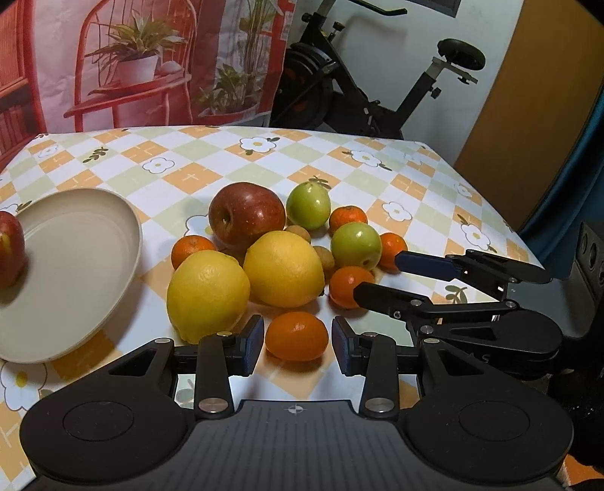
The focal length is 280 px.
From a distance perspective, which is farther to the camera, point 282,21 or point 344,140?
point 282,21

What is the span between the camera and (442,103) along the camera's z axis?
1129 millimetres

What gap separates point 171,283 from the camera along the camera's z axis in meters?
0.171

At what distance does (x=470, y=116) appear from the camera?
3.561ft

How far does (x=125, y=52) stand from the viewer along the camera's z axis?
533mm

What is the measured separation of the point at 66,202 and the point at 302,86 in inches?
49.95

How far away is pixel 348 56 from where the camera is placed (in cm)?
124.3

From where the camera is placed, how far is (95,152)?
13.12 inches

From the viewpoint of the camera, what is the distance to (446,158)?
1.285 m

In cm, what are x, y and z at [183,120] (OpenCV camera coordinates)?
(-41.6, -49.6, 89.7)

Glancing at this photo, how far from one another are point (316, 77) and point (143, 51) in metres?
0.800

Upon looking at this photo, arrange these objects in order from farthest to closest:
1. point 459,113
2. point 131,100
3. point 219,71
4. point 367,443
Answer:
point 459,113 → point 219,71 → point 131,100 → point 367,443

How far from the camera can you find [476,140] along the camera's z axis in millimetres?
700

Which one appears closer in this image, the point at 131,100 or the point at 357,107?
the point at 131,100

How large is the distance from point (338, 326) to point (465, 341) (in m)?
0.065

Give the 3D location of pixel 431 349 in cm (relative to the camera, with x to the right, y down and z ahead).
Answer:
(4.8, 3.3, 8.8)

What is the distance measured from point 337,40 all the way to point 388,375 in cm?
168.3
